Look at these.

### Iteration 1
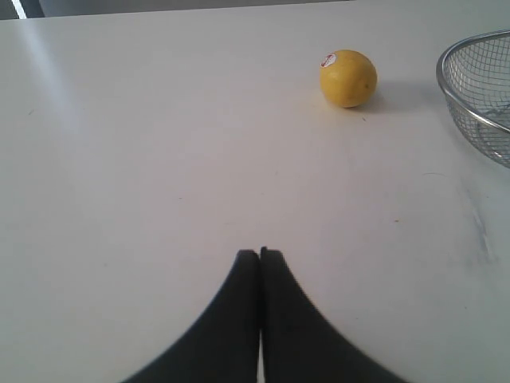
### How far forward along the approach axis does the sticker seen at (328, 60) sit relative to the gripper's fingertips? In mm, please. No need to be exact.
~313mm.

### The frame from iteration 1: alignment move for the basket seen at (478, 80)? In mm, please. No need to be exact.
225mm to the right / 20mm up.


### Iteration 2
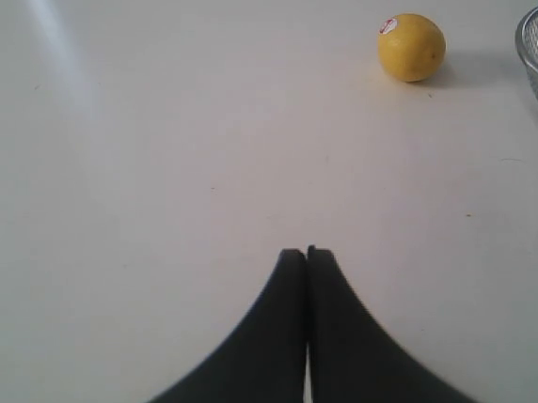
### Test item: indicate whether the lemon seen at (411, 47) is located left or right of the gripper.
Right.

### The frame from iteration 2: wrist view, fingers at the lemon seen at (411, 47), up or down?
Up.

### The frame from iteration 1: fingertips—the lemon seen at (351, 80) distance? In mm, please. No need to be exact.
~304mm.

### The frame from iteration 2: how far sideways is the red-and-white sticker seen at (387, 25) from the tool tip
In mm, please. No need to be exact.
74mm to the right.

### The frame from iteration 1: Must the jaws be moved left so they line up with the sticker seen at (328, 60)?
No.

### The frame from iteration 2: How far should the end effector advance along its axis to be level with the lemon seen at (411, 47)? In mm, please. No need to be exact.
~289mm.

